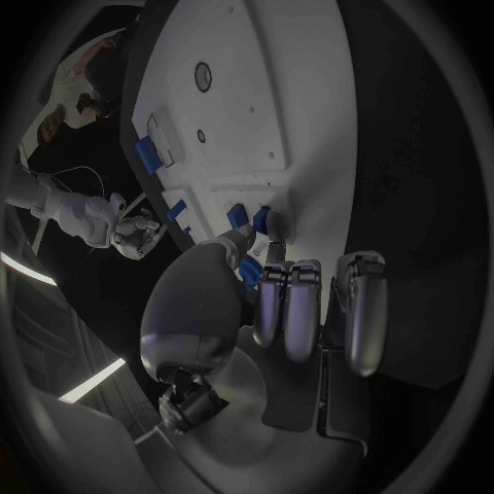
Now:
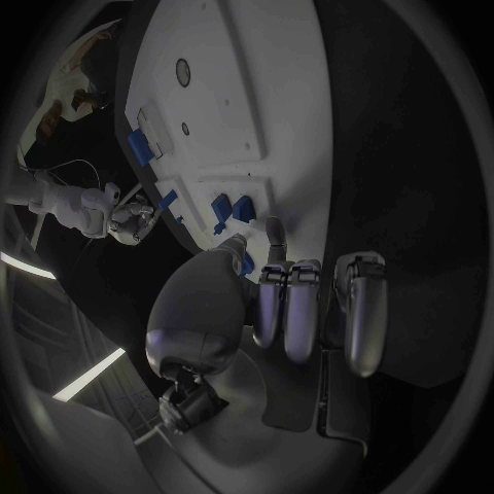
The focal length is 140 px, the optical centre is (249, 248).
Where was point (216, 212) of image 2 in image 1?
[232, 223]
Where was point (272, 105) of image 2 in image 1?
[298, 115]
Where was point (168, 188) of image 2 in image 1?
[176, 198]
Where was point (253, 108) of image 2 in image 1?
[279, 117]
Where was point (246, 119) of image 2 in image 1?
[272, 128]
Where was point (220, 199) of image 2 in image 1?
[236, 209]
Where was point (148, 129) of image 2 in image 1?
[159, 135]
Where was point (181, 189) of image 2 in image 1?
[191, 199]
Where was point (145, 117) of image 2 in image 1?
[156, 123]
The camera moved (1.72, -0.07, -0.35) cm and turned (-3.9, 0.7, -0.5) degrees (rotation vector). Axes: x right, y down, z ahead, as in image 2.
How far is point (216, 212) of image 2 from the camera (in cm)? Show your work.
In image 1: (232, 223)
Lens distortion: too large to triangulate
Depth by eye ≈ 15.7 cm
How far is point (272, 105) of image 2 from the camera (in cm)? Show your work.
In image 1: (298, 115)
Lens distortion: too large to triangulate
Depth by eye ≈ 7.3 cm
